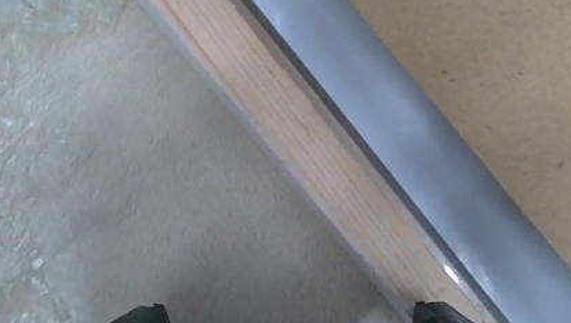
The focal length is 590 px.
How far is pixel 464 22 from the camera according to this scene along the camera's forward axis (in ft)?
0.539

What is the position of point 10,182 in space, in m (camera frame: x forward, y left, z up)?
(0.152, 0.068, -0.006)

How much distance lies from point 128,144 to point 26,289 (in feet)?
0.148

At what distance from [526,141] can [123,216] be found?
0.370 feet

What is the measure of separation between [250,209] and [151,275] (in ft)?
0.102

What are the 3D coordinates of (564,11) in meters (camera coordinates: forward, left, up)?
(0.167, -0.079, 0.042)

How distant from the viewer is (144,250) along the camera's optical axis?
15.6 cm

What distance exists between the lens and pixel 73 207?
15.3cm

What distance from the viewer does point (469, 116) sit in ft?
0.540

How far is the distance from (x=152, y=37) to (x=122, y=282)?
2.48 inches

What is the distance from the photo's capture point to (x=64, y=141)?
153mm

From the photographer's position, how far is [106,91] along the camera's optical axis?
0.154 metres

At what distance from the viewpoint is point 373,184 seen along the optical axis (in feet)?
0.480

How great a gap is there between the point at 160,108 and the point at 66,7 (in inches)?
1.29

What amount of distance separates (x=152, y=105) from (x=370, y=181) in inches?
2.32

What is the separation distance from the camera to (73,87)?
0.503ft

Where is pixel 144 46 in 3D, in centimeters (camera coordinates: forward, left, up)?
(15.5, 3.5, 2.9)

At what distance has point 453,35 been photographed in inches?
6.46
